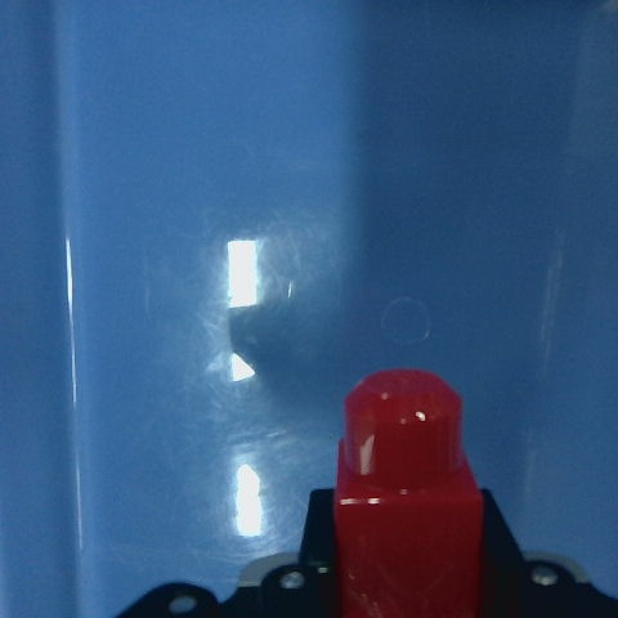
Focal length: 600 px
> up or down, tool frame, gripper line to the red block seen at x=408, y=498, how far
up 0.022m
